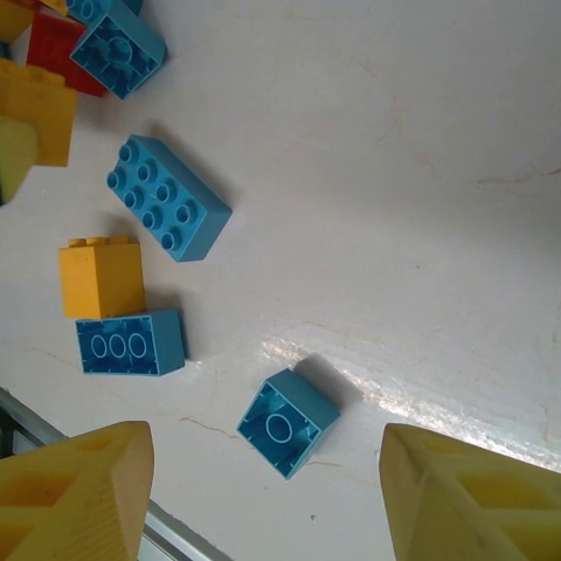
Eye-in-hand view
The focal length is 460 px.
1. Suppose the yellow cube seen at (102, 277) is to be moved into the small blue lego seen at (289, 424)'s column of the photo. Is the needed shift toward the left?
no
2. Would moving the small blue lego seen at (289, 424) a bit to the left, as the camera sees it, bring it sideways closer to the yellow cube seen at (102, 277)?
yes
